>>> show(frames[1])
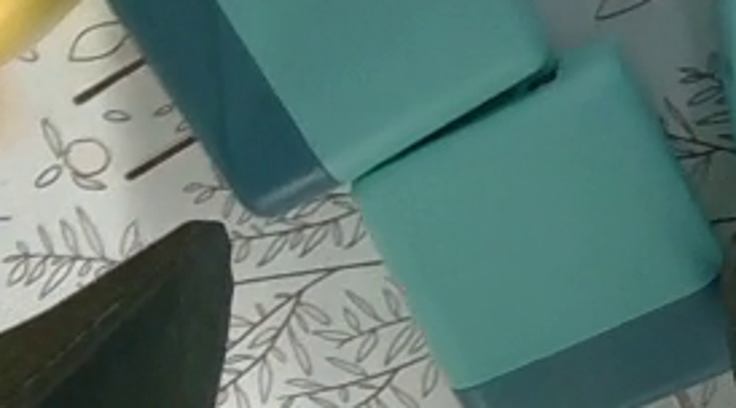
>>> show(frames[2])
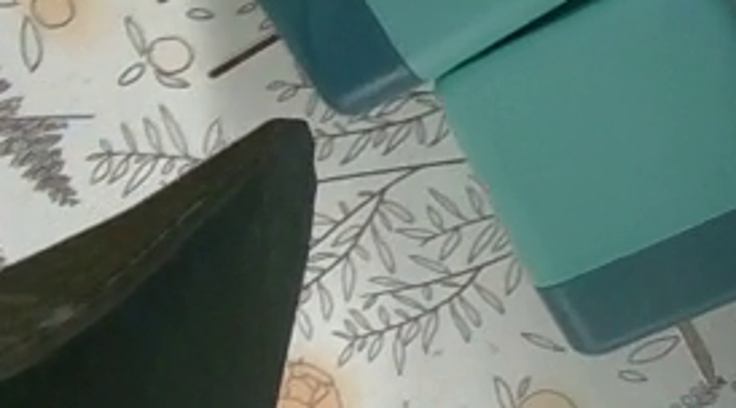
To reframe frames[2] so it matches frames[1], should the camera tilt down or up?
up
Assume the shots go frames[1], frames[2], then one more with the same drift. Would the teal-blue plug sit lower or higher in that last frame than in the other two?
higher
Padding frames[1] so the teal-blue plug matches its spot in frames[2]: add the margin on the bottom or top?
bottom
